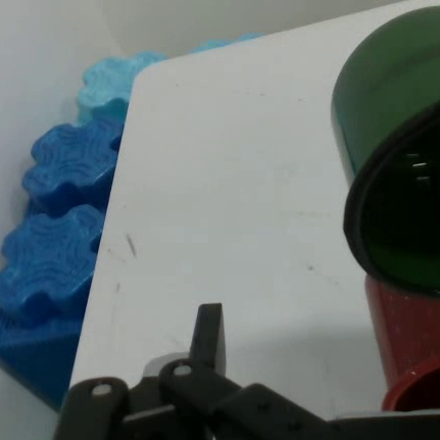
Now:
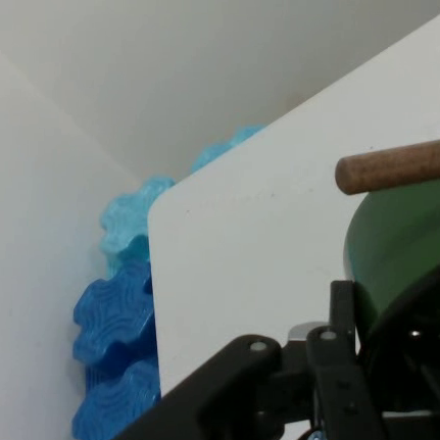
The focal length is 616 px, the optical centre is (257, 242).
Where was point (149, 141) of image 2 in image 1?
[151, 24]
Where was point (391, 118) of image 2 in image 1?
hidden
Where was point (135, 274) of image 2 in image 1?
[105, 128]
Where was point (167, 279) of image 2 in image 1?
[138, 138]
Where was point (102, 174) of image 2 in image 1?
[95, 37]
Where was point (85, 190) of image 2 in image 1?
[75, 43]
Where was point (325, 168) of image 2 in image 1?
[320, 85]
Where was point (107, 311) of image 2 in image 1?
[68, 153]
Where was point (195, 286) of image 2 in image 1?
[164, 152]
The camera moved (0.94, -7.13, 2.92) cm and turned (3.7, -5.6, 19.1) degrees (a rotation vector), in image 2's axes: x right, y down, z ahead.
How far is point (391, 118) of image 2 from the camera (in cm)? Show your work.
In image 1: hidden, so can't triangulate
Depth ≈ 60.5 cm
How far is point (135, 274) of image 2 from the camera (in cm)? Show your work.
In image 1: (105, 128)
Lens distortion: small
Without the rotation = (105, 128) rotated by (-3.7, 5.6, -19.1) degrees = (146, 214)
Shift in y = 214 - 274 = -60 px
Pixels from centre = 214 - 242 = -28 px
Depth = (focal length × move down - pixels from centre × move ahead) / shift = (616 × (-7.13) - (-28) × 2.92) / (-60) = (-4392.08 - (-81.76)) / (-60) = -4310.32 / (-60) = 71.8 cm
